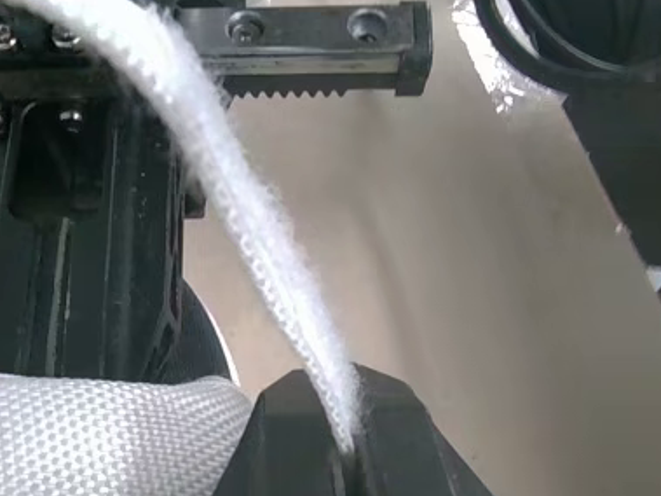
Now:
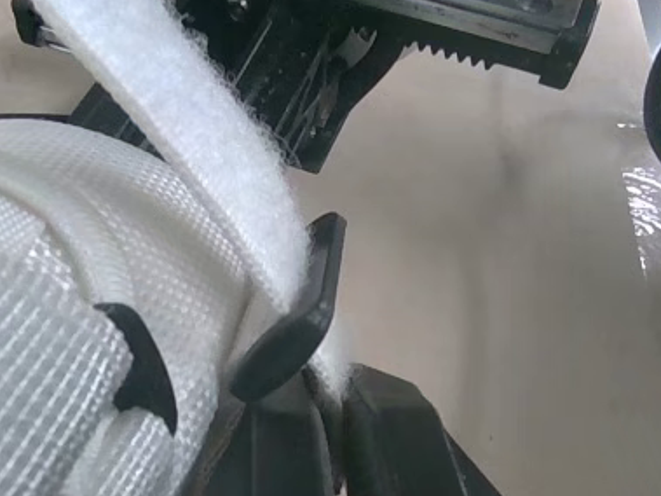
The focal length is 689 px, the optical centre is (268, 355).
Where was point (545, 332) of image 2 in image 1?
[455, 259]
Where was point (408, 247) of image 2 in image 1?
[305, 218]
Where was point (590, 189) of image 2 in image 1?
[445, 73]
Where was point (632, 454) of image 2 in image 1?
[564, 355]
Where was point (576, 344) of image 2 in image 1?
[485, 260]
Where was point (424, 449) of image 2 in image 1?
on the gripper
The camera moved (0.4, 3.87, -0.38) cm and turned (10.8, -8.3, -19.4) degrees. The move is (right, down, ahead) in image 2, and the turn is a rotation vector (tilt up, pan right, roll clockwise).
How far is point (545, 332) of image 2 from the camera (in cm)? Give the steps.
Match in image 1: (455, 259)
Lens distortion: small
Corrected for the turn = (455, 259) rotated by (-10.8, 8.3, 19.4) degrees = (566, 474)
Parallax in y = 474 - 332 = 142 px
Pixels from centre = 474 - 355 = 119 px
Depth = (focal length * move down - pixels from centre * move ahead) / parallax = (689 * 3.87 - 119 * (-0.38)) / 142 = (2666.43 - (-45.22)) / 142 = 2711.65 / 142 = 19.1 cm
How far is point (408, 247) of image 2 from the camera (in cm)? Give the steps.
Match in image 1: (305, 218)
Lens distortion: small
Corrected for the turn = (305, 218) rotated by (-10.8, 8.3, 19.4) degrees = (426, 383)
Parallax in y = 383 - 247 = 136 px
Pixels from centre = 383 - 355 = 28 px
Depth = (focal length * move down - pixels from centre * move ahead) / parallax = (689 * 3.87 - 28 * (-0.38)) / 136 = (2666.43 - (-10.64)) / 136 = 2677.07 / 136 = 19.7 cm
